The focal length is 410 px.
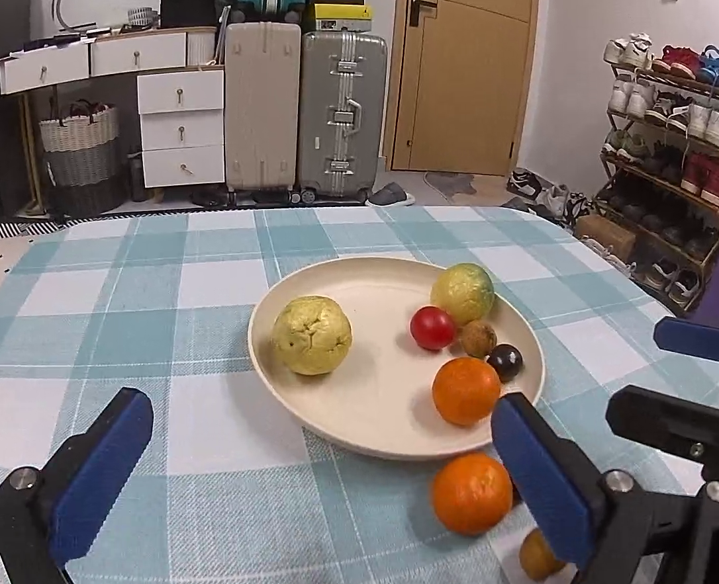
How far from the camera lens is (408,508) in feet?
0.720

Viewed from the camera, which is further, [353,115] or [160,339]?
[353,115]

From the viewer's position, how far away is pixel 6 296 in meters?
0.317

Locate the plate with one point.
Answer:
(267, 353)

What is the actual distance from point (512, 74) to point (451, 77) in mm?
477

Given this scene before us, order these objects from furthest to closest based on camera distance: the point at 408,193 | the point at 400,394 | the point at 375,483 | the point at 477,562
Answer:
the point at 408,193
the point at 400,394
the point at 375,483
the point at 477,562

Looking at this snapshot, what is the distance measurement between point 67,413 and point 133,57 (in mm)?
1751

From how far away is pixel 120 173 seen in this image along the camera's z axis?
1717mm

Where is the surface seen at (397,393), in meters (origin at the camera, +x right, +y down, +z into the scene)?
(0.029, 0.076, 0.296)

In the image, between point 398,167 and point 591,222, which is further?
point 398,167

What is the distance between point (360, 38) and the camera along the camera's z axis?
1523 mm

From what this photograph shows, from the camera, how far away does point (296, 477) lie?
0.754 feet

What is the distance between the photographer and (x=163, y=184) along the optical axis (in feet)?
5.671

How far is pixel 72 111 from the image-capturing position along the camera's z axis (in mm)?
1467

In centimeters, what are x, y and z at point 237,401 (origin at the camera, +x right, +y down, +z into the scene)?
(-8.6, 7.9, 27.5)

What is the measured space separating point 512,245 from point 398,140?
6.769ft

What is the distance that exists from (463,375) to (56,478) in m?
0.243

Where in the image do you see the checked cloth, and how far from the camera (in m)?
(101, 323), 0.318 m

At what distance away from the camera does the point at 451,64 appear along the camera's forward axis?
2202mm
